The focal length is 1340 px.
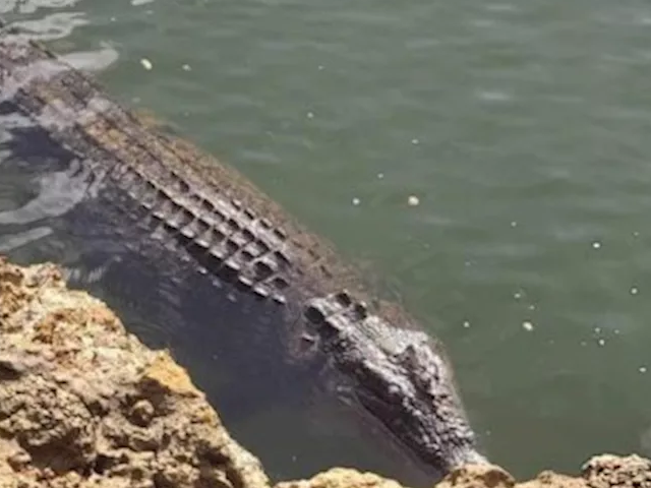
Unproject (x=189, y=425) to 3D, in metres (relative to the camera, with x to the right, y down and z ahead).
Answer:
(-0.47, 0.63, 4.64)

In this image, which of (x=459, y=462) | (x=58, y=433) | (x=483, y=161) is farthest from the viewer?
(x=483, y=161)

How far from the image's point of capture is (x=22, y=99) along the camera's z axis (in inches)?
322

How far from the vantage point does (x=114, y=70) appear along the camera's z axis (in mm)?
8793

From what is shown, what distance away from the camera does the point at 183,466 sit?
4.51 m

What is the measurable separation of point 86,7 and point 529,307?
402 centimetres

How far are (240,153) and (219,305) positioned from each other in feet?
4.48

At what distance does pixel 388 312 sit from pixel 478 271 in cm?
65

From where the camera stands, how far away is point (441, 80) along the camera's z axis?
8.59 metres

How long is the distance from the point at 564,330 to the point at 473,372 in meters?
0.55

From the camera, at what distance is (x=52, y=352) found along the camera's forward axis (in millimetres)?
4810

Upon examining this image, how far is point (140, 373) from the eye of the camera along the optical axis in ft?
15.8

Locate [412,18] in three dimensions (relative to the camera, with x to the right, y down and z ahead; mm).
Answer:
(575, -1501, 9071)

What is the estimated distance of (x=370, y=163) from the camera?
7996 mm

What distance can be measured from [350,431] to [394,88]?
2765mm

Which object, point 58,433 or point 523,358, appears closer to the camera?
point 58,433

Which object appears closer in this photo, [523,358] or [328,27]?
[523,358]

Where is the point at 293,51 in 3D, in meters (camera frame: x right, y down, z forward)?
(-0.21, -1.27, 8.87)

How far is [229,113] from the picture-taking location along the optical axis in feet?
27.6

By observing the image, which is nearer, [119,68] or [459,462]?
[459,462]

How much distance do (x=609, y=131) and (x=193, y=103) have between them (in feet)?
8.39

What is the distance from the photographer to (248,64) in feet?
28.8

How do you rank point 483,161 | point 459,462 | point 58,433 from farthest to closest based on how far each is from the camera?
1. point 483,161
2. point 459,462
3. point 58,433
